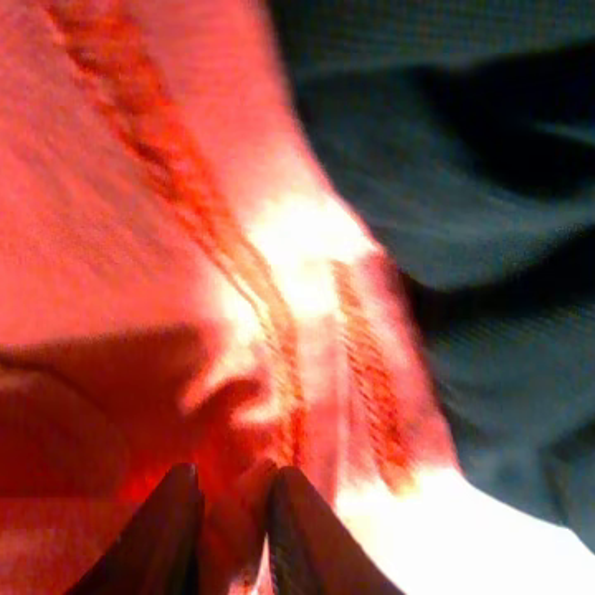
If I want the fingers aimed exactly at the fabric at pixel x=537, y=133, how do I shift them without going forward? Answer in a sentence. 3.0 cm to the right and 6.4 cm up should do it.
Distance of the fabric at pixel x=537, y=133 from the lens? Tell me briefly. 5.1 cm.
